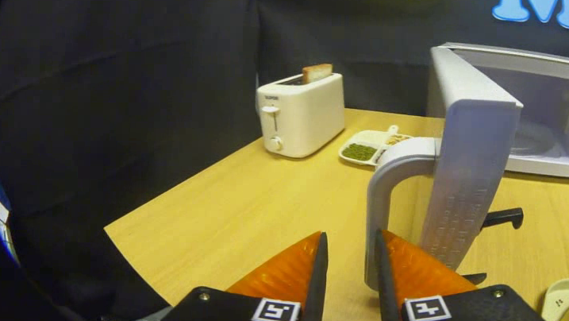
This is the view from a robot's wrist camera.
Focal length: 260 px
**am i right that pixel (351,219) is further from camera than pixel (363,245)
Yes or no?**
yes

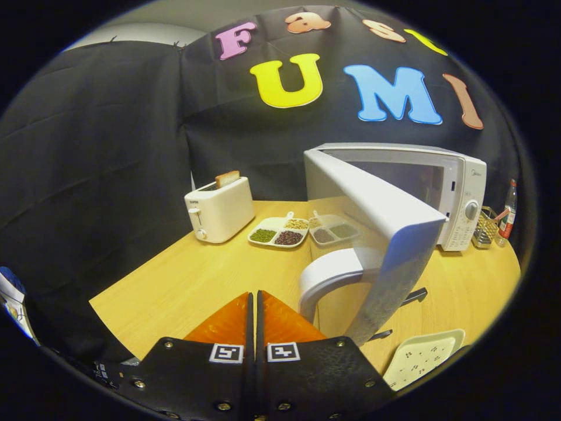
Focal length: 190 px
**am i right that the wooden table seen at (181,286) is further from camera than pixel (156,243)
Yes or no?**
no

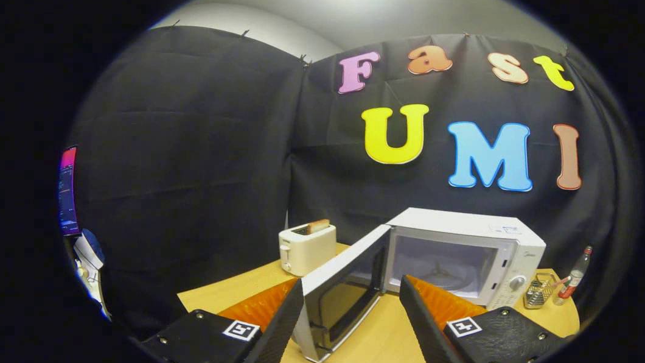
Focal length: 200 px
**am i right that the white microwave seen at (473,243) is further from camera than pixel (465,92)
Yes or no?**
no

